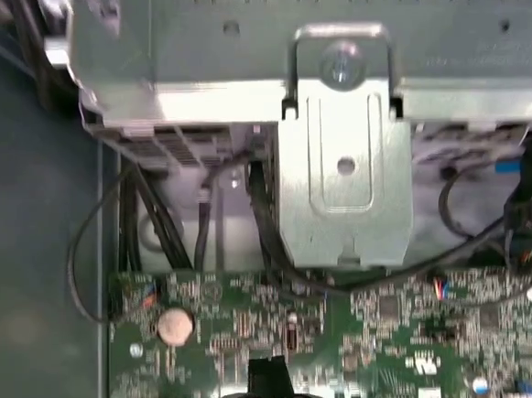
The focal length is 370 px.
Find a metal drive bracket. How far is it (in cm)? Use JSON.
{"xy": [345, 150], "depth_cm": 13.2}
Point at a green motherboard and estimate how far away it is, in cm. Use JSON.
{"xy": [394, 347], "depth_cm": 20.9}
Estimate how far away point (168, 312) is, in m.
0.205
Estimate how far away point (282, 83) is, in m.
0.135
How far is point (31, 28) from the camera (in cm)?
11.4
